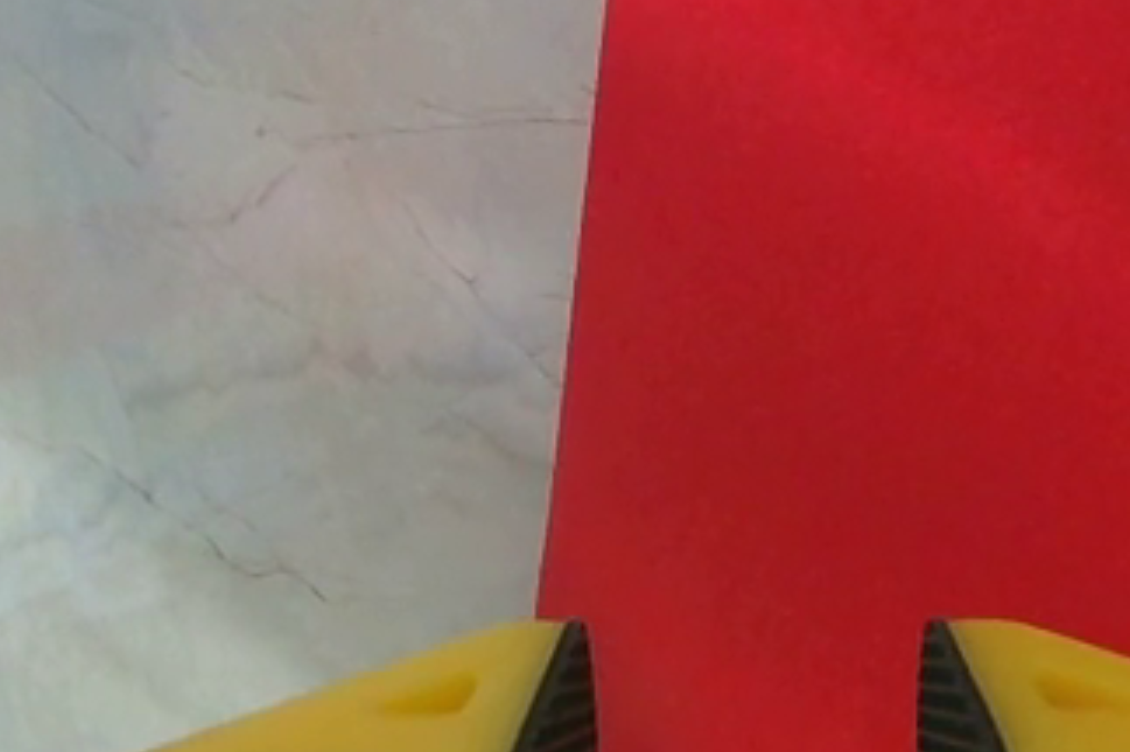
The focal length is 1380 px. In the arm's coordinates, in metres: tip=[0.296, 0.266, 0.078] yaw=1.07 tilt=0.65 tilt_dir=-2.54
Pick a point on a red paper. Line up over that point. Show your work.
Red paper: pixel (1040, 187)
Where the gripper would land: (1077, 424)
Error right in the picture ≈ -0.005 m
Error up in the picture ≈ 0.025 m
Picture right, in the arm's axes = (cos(yaw), sin(yaw)) = (cos(1.07), sin(1.07)) = (0.480, 0.877)
Picture up, in the arm's axes = (-sin(yaw), cos(yaw)) = (-0.877, 0.480)
Move = error right * picture right + error up * picture up = -0.005 * (0.480, 0.877) + 0.025 * (-0.877, 0.480) = (-0.024, 0.008) m
New position = tip + move = (0.296, 0.266) + (-0.024, 0.008) = (0.272, 0.274) m
Distance to move = sqrt((-0.024)^2 + 0.008^2) = 0.025 m
Lined up before moving (within 0.02 m)? 0.025 >= 0.02, so no
